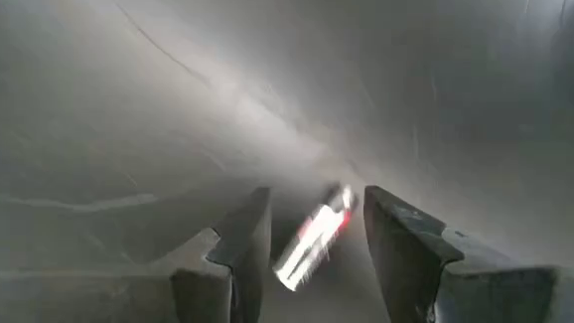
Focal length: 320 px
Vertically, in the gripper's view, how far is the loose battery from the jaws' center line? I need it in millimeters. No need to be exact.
down: 38 mm
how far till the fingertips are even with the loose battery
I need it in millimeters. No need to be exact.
approximately 35 mm
